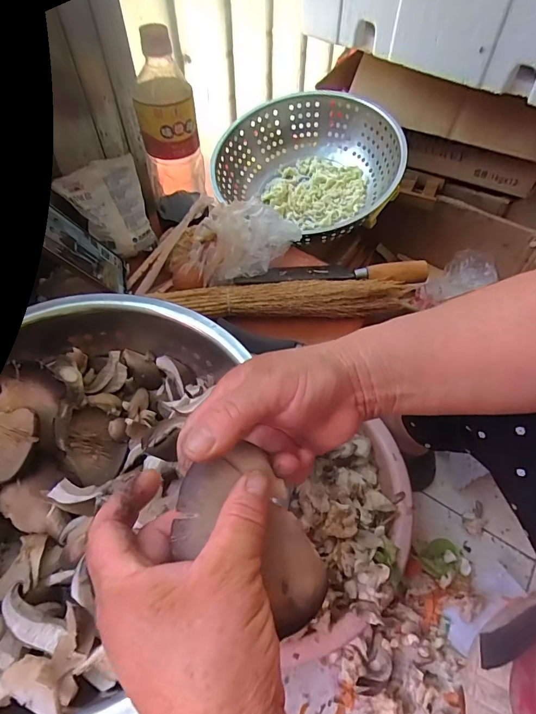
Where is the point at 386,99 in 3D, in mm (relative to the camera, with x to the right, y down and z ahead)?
(219, -475, 757)

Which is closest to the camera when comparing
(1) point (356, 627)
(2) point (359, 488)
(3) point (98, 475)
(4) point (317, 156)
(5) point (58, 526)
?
(5) point (58, 526)

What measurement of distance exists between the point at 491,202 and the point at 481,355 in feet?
2.31

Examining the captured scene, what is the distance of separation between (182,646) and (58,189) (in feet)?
1.84

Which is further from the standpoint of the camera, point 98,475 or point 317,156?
point 317,156

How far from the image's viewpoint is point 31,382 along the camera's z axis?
1.313 feet

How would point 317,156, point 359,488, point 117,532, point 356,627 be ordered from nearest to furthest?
point 117,532
point 356,627
point 359,488
point 317,156

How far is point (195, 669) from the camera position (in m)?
0.15

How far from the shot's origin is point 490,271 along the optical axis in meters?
0.81

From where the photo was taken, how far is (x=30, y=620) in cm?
29.7

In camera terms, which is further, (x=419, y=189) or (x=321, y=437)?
(x=419, y=189)

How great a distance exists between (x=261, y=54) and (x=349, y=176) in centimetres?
30.7

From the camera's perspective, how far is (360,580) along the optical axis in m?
0.48

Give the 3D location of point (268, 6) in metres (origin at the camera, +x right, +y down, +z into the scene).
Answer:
(0.001, -0.659, 0.770)

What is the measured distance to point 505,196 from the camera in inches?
31.60

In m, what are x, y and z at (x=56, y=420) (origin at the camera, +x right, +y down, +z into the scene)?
(-0.203, 0.061, 0.393)

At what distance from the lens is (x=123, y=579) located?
7.11 inches

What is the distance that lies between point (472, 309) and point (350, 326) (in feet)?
1.07

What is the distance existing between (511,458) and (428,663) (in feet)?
1.32

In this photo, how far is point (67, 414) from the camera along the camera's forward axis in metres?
0.40

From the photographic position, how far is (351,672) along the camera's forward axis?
0.56 metres

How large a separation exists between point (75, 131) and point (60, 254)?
18.7cm
